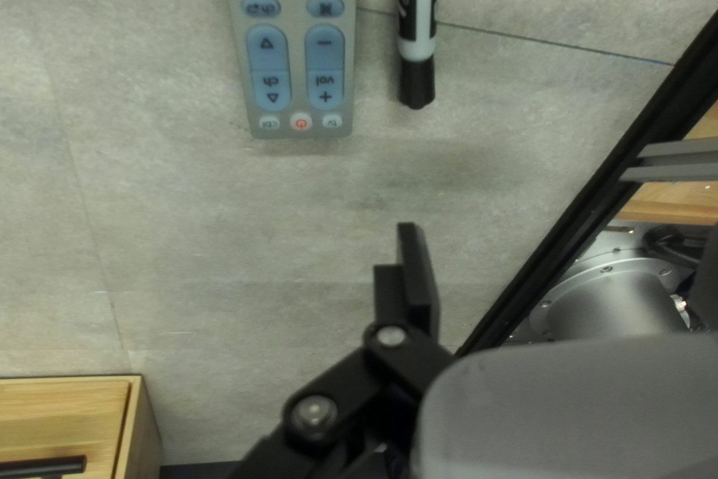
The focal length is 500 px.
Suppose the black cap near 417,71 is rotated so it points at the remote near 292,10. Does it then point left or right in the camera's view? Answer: Left
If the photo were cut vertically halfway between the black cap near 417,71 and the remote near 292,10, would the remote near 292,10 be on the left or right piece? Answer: Left
